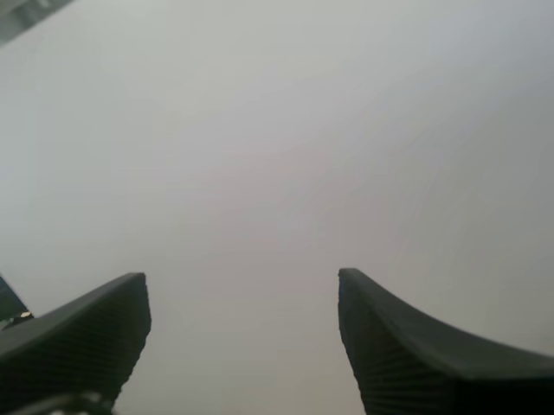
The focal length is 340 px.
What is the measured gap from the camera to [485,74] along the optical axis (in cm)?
34.0

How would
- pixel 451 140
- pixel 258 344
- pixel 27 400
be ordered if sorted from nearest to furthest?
pixel 27 400
pixel 451 140
pixel 258 344

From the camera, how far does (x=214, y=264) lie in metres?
0.444

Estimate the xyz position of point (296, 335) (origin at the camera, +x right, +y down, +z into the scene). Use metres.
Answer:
(0.018, 0.177, 0.462)

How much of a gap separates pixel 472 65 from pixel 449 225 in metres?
0.174

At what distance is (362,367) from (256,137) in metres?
0.324

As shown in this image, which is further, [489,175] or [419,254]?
[419,254]

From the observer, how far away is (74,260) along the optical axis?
47.3 cm

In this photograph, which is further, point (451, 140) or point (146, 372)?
point (146, 372)

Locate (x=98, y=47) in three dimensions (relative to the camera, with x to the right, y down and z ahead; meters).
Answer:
(-0.213, -0.183, 0.384)

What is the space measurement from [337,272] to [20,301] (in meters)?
0.477

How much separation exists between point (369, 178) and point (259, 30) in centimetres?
20.1

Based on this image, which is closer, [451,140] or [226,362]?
[451,140]

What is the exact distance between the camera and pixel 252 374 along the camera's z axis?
0.492 meters

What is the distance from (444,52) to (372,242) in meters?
0.220

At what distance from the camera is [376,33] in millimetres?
341

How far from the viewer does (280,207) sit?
409 millimetres

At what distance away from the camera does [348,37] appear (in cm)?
34.6

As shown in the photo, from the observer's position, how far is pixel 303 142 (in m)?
0.382

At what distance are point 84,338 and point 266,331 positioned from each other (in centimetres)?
40.9

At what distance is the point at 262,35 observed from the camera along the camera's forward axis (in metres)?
0.357

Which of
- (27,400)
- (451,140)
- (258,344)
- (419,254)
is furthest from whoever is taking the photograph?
(258,344)

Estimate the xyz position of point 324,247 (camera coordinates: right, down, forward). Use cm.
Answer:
(5.1, 5.1, 41.8)
